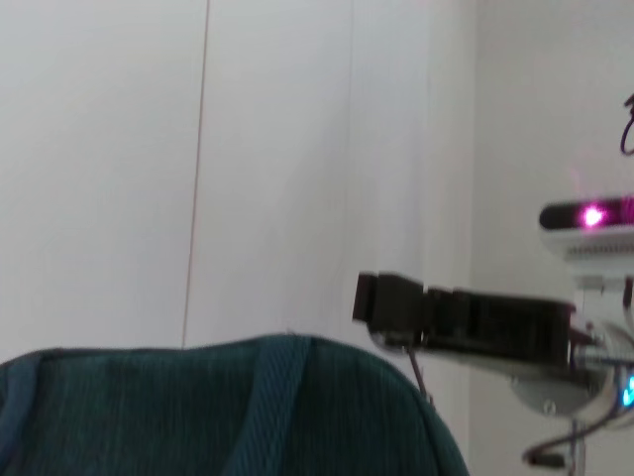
What's the distance to the point at (x=485, y=429) from the camera position? [m] -> 1.6
the camera and the point at (x=357, y=137) more than 2 meters apart? -> no
What's the depth of the point at (x=439, y=208) in this frame? [m] -> 1.4
Estimate how far from the lens the point at (x=508, y=56) is. [m] -> 1.7
Can you see whether the point at (x=355, y=181) or the point at (x=478, y=48) is farther from the camera? -> point at (x=478, y=48)
